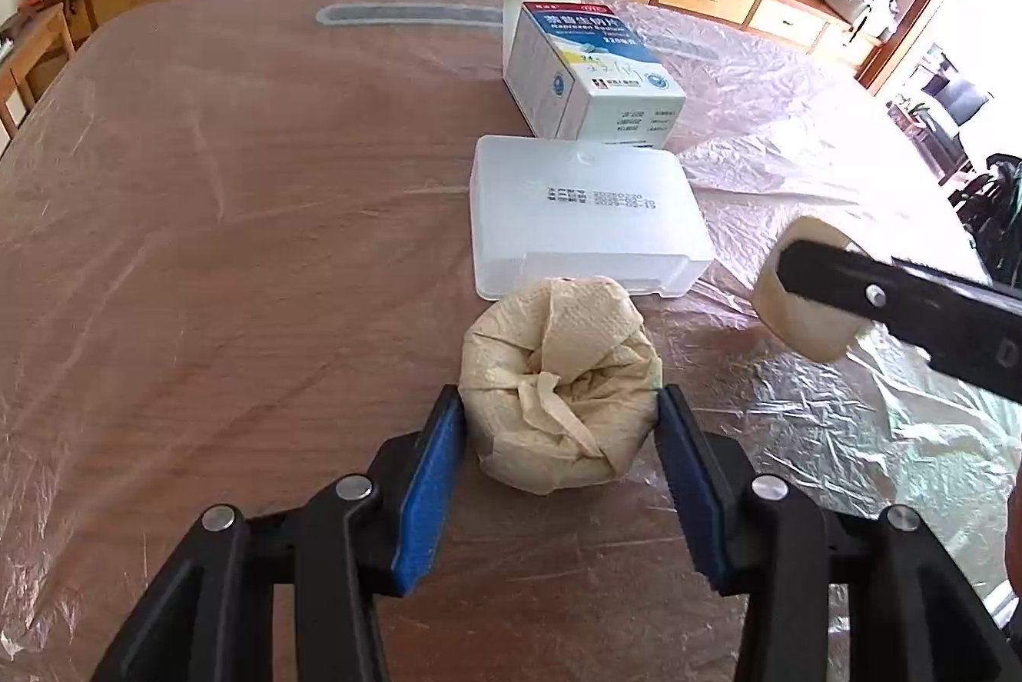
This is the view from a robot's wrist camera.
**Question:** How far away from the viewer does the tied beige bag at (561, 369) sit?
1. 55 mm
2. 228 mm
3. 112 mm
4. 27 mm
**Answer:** 3

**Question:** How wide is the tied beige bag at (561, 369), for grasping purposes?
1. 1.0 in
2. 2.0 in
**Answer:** 2

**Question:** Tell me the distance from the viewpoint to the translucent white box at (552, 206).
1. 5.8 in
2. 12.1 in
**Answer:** 1

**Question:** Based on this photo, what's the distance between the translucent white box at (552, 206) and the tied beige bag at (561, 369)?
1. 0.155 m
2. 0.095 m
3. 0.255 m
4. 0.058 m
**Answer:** 4

